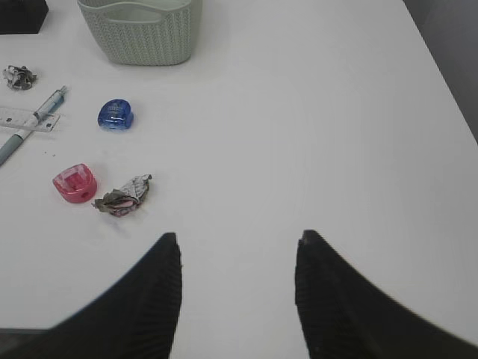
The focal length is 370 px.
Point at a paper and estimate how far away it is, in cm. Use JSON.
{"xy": [120, 202], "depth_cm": 36.6}
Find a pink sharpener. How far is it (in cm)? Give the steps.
Pixel: (75, 183)
Edge pixels: (66, 169), (86, 200)
Apparent span = sqrt((86 - 66)**2 + (200 - 169)**2) = 37 px
Physical span ~ 4.1 cm
Depth = focal length * physical span / apparent span = 370 * 4.1 / 37 = 41.0 cm
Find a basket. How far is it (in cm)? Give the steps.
Pixel: (145, 31)
Edge pixels: (91, 32), (196, 32)
Apparent span = 196 - 91 = 105 px
Physical span ~ 13.6 cm
Depth = focal length * physical span / apparent span = 370 * 13.6 / 105 = 47.9 cm
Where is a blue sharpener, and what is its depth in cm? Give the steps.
Pixel: (115, 116)
Edge pixels: (99, 114), (132, 114)
Apparent span = 132 - 99 = 33 px
Physical span ~ 3.8 cm
Depth = focal length * physical span / apparent span = 370 * 3.8 / 33 = 42.6 cm
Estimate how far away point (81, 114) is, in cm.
46.8
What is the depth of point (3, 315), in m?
0.32
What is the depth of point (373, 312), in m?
0.07
